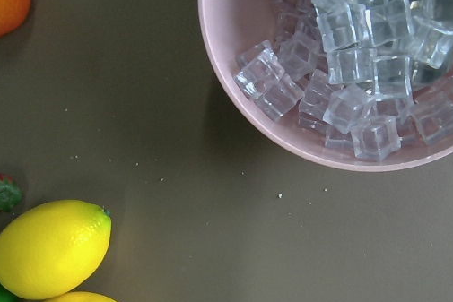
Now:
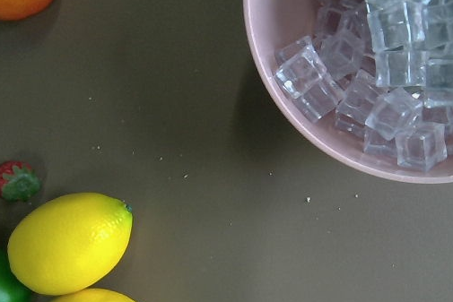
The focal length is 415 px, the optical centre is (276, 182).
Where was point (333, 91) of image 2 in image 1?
[292, 91]
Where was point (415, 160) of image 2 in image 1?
[371, 152]
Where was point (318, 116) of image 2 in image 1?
[280, 115]
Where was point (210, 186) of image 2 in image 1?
[185, 188]
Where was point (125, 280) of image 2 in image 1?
[107, 282]
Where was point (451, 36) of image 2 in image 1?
[395, 33]
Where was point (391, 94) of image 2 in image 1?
[345, 90]
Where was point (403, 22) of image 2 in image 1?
[348, 23]
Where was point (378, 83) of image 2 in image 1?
[331, 81]
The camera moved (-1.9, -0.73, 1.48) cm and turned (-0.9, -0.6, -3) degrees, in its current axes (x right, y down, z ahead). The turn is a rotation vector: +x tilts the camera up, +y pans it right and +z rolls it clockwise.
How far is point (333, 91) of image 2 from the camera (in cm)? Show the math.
In image 1: (292, 91)
Lens distortion: small
Corrected for the turn = (292, 91) rotated by (0.9, 0.6, 3) degrees = (301, 85)
Disparity in x = 301 - 333 = -32 px
Pixels from centre = 301 - 276 = 25 px
Depth = (focal length * move right - pixels from centre * move ahead) / disparity = (415 * (-1.9) - 25 * 1.48) / (-32) = (-788.5 - 37) / (-32) = -825.5 / (-32) = 25.8 cm
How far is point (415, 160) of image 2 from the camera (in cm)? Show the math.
In image 1: (371, 152)
Lens distortion: small
Corrected for the turn = (371, 152) rotated by (0.9, 0.6, 3) degrees = (377, 151)
Disparity in x = 377 - 415 = -38 px
Pixels from centre = 377 - 276 = 101 px
Depth = (focal length * move right - pixels from centre * move ahead) / disparity = (415 * (-1.9) - 101 * 1.48) / (-38) = (-788.5 - 149.48) / (-38) = -937.98 / (-38) = 24.7 cm
